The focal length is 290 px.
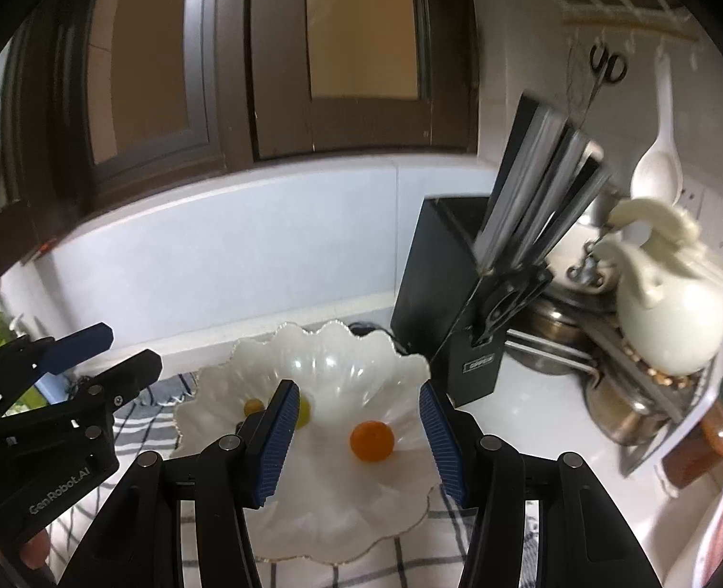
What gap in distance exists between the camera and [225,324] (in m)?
0.390

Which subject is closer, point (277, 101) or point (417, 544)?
point (417, 544)

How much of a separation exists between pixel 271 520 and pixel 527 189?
0.343m

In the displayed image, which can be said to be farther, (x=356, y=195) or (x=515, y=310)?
(x=356, y=195)

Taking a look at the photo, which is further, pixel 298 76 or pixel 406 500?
pixel 298 76

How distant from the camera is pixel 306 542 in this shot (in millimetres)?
177

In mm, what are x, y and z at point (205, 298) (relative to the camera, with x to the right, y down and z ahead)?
(-211, 4, 359)

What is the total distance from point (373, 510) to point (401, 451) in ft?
0.231

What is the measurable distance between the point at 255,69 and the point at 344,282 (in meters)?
0.329

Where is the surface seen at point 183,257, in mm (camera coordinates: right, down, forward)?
(-223, -48, 321)

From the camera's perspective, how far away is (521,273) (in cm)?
21.1

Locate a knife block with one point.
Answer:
[444, 284]

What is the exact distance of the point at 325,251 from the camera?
384 millimetres

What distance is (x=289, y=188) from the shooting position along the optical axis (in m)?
0.326

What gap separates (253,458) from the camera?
2.72 inches

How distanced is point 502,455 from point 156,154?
1.769 feet

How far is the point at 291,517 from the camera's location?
0.215 m

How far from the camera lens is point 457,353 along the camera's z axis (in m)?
0.288
